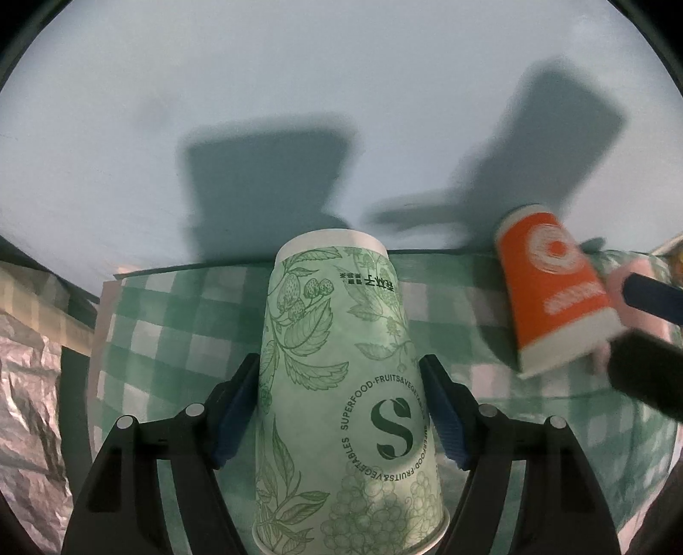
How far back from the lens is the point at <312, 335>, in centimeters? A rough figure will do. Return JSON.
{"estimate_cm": 8}
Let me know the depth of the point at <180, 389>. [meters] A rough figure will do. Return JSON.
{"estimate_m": 0.16}
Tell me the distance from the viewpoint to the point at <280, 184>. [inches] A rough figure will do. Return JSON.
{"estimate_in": 5}
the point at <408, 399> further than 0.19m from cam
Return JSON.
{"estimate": false}
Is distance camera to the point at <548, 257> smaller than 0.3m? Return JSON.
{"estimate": true}
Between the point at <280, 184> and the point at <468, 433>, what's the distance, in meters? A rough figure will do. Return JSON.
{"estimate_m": 0.14}
